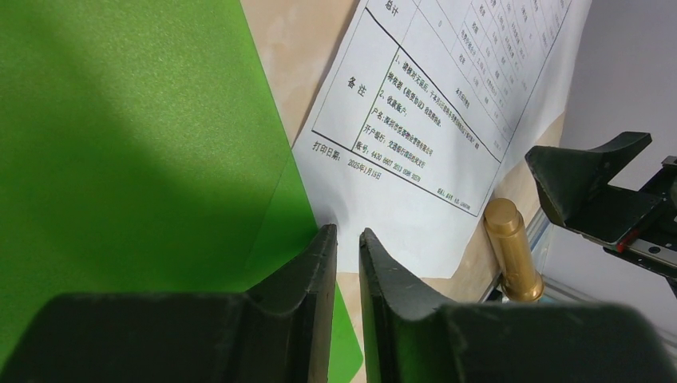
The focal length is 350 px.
(1) Judge whether the spot at pixel x=539, y=108 lies more than 14cm away from the camera. Return a boolean.
Solution: true
(2) Given the spot at pixel x=527, y=227 and the spot at pixel x=347, y=157, return the one closer to the camera.
Solution: spot at pixel x=347, y=157
(3) quick check: the spot at pixel x=104, y=214 or the spot at pixel x=378, y=223 closer to cam?
Solution: spot at pixel x=104, y=214
(4) Say the depth of the spot at pixel x=216, y=281. (Unit: cm)
Solution: 11.5
(5) How far off is the spot at pixel x=551, y=260 from whoever took this picture in cm?
Solution: 65.8
